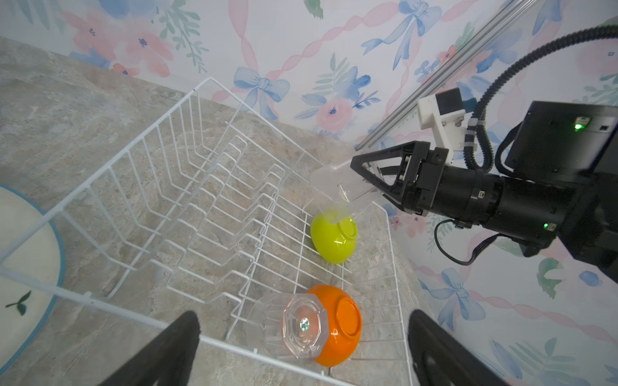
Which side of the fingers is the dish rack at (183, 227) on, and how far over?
Left 18.4 cm
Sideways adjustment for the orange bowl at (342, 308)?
Right 6.3 cm
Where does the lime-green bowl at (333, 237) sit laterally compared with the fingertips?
Right 6.3 cm
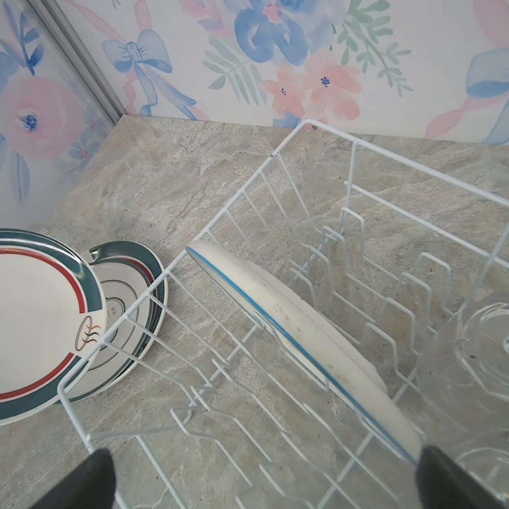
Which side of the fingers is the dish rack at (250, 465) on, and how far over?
Left 1.2 cm
